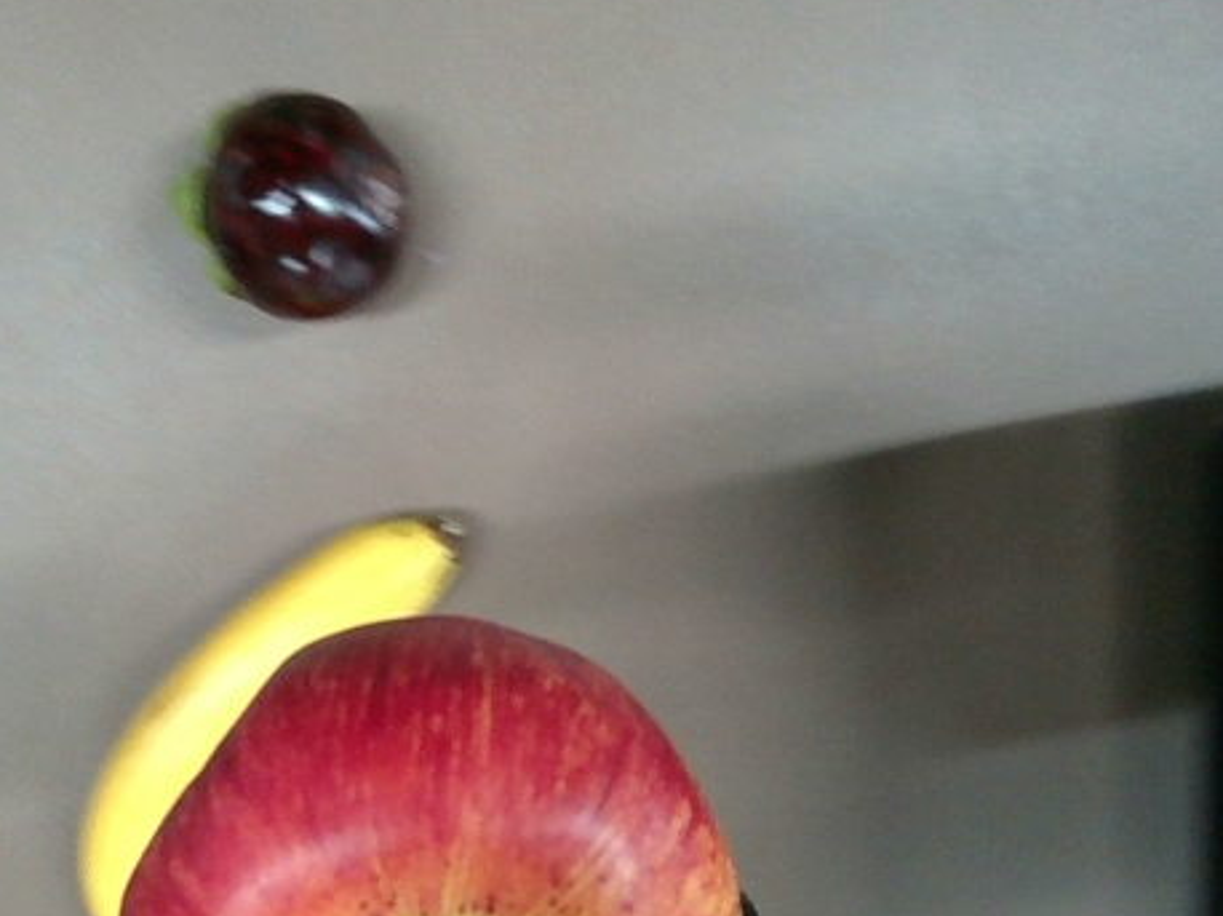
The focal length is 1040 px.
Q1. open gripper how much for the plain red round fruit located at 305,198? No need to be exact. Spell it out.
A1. Five centimetres

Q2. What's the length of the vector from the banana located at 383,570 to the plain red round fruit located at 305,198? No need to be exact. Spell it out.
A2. Eleven centimetres

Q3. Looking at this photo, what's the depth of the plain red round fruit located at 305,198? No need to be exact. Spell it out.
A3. Twenty-seven centimetres

